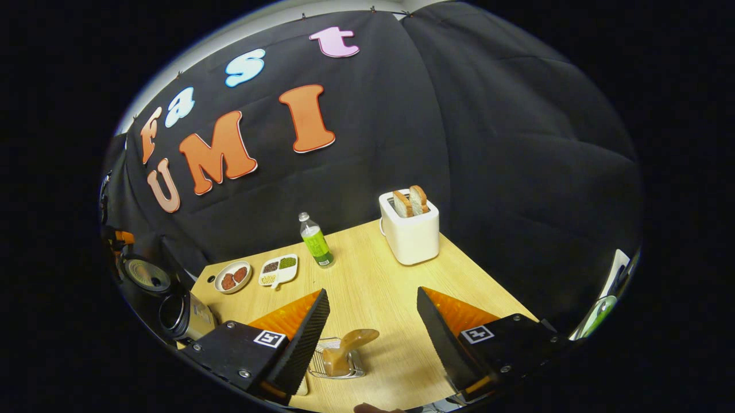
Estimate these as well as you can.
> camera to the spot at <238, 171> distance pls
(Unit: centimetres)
approximately 59.3 centimetres
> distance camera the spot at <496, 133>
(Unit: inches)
approximately 19.6 inches
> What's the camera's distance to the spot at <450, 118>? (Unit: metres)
approximately 0.661 metres
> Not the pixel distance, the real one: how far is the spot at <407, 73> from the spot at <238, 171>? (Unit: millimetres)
approximately 872 millimetres
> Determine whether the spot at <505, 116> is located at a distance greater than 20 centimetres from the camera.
yep
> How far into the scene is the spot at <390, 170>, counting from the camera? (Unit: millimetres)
approximately 774 millimetres
